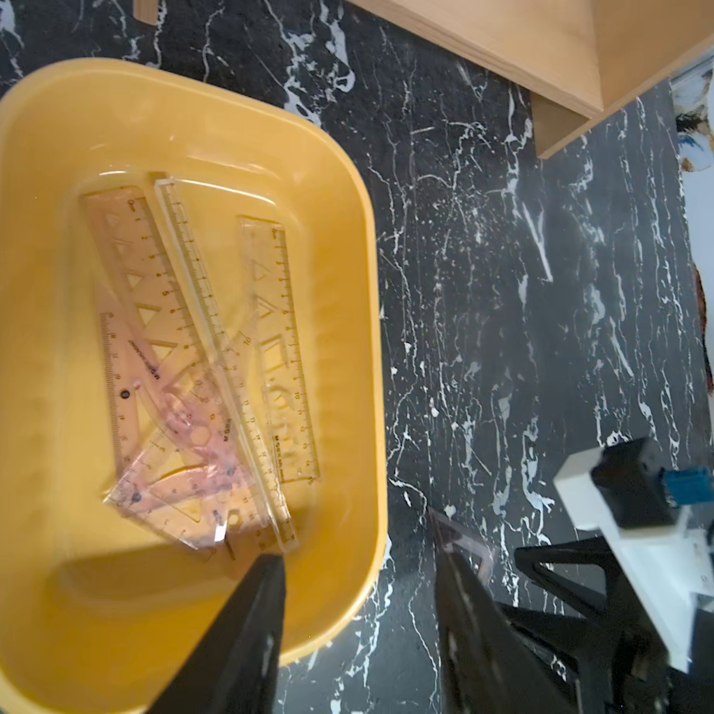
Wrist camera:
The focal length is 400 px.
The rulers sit 23.0cm from the camera.
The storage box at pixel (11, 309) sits 15.3cm from the camera.
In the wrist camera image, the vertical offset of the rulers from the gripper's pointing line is 1.0cm up.
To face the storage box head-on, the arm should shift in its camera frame up.
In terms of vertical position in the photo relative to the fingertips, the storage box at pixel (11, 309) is further up.
